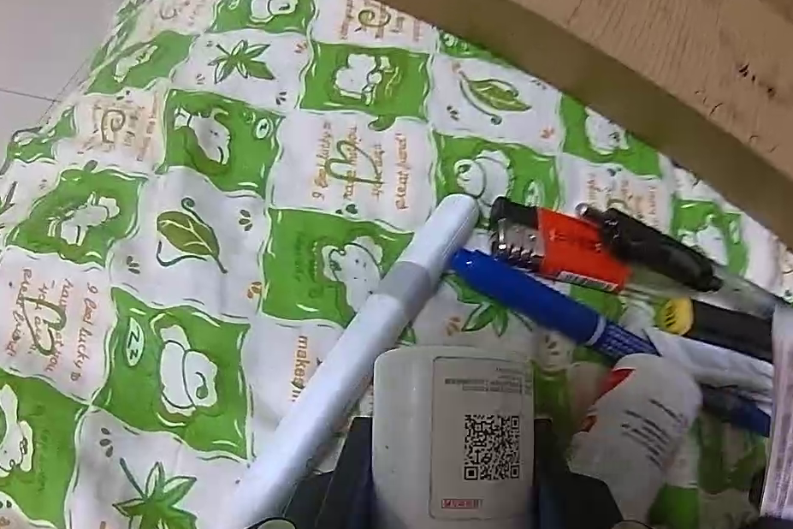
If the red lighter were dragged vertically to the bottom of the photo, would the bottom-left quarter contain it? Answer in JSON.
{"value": "no"}
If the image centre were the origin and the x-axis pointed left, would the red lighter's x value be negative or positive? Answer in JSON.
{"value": "negative"}
